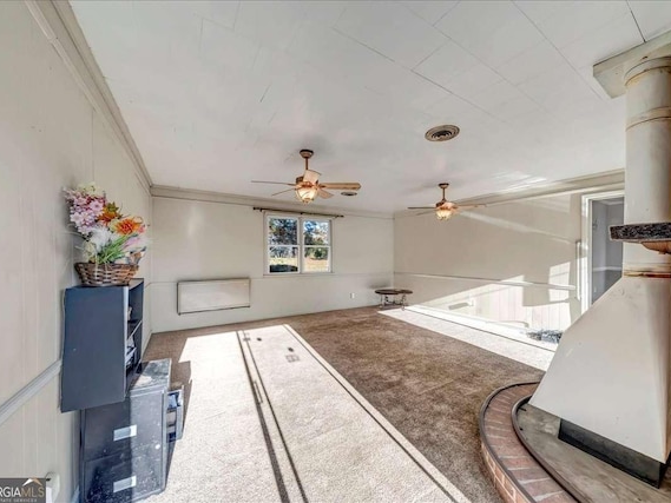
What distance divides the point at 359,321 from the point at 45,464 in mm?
4800

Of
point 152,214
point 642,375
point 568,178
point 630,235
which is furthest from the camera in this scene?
point 152,214

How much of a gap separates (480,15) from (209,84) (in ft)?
5.78

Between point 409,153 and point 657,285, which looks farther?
point 409,153

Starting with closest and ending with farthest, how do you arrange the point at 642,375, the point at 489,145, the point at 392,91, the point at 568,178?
the point at 642,375, the point at 392,91, the point at 489,145, the point at 568,178

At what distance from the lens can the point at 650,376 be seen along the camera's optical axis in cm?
138

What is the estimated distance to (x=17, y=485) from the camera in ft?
3.56

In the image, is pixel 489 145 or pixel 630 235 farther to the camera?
pixel 489 145

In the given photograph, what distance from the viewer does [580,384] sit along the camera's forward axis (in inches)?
63.5

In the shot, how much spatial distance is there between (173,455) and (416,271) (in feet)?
20.4

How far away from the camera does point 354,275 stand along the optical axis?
23.9 feet

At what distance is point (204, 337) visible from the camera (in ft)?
15.6

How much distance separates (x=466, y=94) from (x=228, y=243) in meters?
4.87

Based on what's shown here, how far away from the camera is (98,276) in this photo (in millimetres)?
1549

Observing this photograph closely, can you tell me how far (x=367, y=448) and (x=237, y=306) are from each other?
4.24 meters

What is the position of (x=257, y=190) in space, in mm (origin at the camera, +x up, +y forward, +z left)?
(1157, 5203, 1442)

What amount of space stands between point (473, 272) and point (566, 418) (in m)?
4.46

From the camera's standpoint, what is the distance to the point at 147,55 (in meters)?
1.74

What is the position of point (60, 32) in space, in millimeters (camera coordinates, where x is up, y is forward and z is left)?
(1117, 1456, 1391)

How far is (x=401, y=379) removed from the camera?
3.04 m

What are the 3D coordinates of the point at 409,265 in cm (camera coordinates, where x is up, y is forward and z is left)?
(-39, 741, -208)

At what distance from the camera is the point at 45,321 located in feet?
4.40

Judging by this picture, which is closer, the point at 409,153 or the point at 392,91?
the point at 392,91
